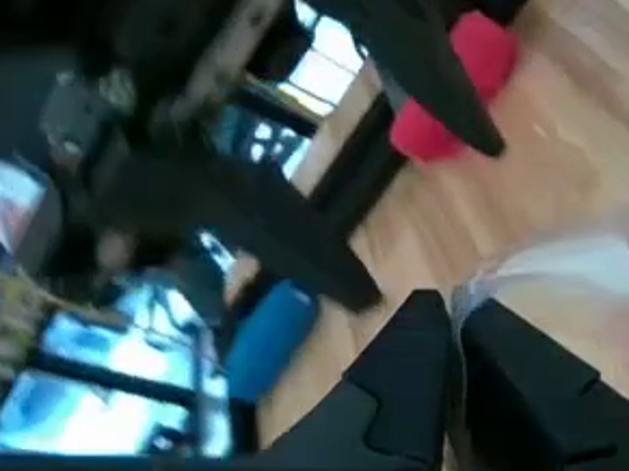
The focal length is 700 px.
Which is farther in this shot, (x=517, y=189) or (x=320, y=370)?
(x=320, y=370)

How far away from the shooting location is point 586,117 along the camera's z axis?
0.394m

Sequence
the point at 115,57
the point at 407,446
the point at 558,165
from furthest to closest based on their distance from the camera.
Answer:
the point at 558,165, the point at 115,57, the point at 407,446

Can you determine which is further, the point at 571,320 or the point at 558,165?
the point at 558,165

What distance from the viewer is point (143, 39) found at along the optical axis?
188mm

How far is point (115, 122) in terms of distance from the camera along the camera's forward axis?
19.9cm

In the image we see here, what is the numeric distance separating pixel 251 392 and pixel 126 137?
1.541ft

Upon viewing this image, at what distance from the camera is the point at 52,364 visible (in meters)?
3.050

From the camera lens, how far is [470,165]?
1.585 feet

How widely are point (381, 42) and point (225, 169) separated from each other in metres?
0.065

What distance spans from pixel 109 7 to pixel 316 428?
15.3 centimetres

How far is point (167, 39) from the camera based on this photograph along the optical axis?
18.9cm

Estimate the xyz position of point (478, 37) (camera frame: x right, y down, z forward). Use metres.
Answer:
(0.113, -0.136, 0.468)

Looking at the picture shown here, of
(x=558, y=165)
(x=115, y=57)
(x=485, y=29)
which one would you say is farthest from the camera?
(x=485, y=29)

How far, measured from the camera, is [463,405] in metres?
0.089

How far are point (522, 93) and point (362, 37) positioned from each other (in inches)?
12.67

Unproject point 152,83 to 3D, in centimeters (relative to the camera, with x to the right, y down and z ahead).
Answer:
(-4.4, -4.2, 19.4)

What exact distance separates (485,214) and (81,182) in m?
0.300

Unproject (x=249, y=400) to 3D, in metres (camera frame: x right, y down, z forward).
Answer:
(-0.057, 0.149, 0.643)

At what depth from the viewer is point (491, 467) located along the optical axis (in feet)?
0.256

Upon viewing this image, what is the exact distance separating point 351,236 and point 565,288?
256 mm

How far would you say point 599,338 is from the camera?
33.7 centimetres

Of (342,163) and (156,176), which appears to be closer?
(156,176)
